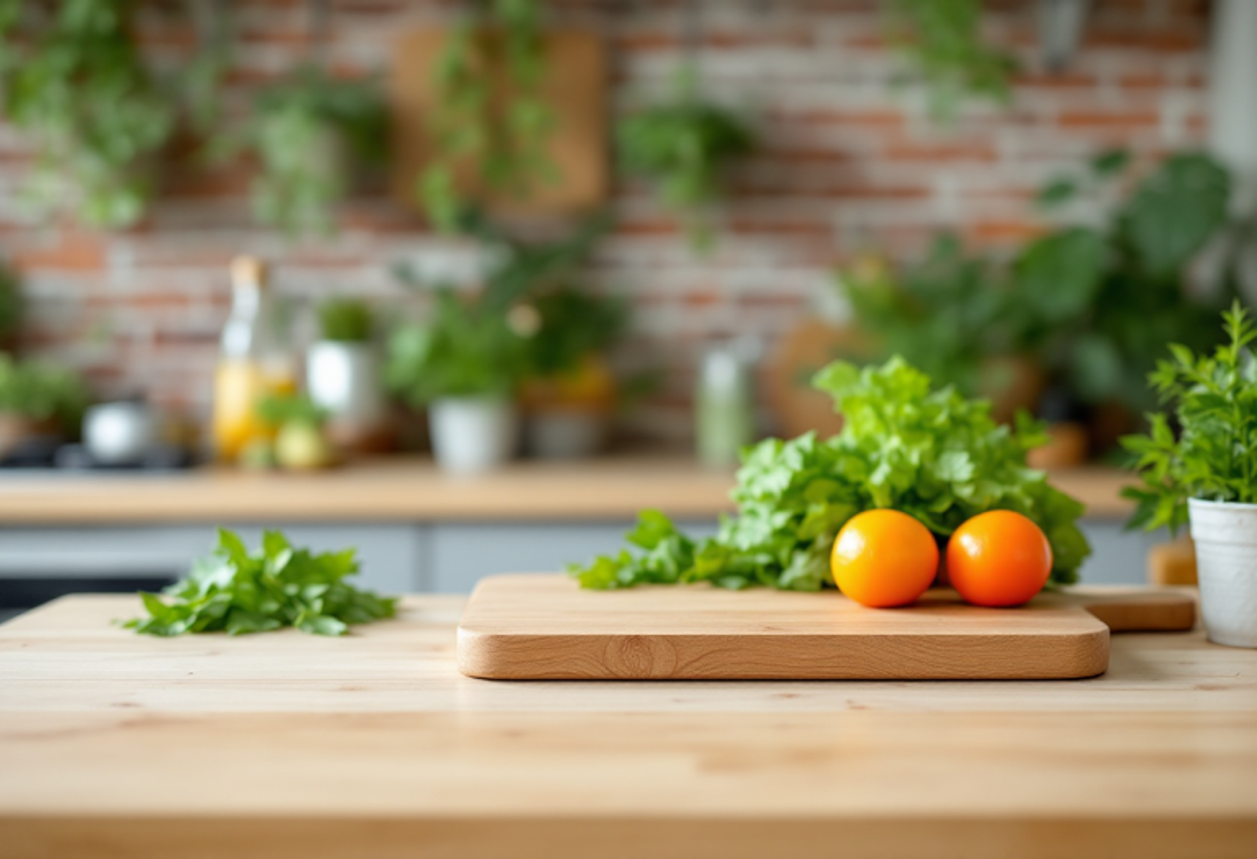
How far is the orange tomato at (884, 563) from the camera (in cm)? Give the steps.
Edges: (830, 557), (938, 557)
Real span ≈ 9.8 cm
Apparent span = 938 − 830 = 108 px
Focal length ≈ 1210 px
Distance = focal length × real span / apparent span = 1210 × 9.8 / 108 = 109.8 cm
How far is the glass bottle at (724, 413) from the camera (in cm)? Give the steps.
Edges: (721, 343), (726, 468)
Real span ≈ 27.4 cm
Apparent span = √((726 − 721)² + (468 − 343)²) = 125 px
Distance = focal length × real span / apparent span = 1210 × 27.4 / 125 = 265.2 cm
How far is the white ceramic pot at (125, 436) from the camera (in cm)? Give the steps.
Edges: (81, 431), (158, 431)
Real span ≈ 16.2 cm
Apparent span = 158 − 81 = 77 px
Distance = focal length × real span / apparent span = 1210 × 16.2 / 77 = 254.6 cm
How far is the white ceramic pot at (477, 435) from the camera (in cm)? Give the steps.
Edges: (429, 435), (515, 435)
Real span ≈ 18.1 cm
Apparent span = 515 − 429 = 86 px
Distance = focal length × real span / apparent span = 1210 × 18.1 / 86 = 254.7 cm
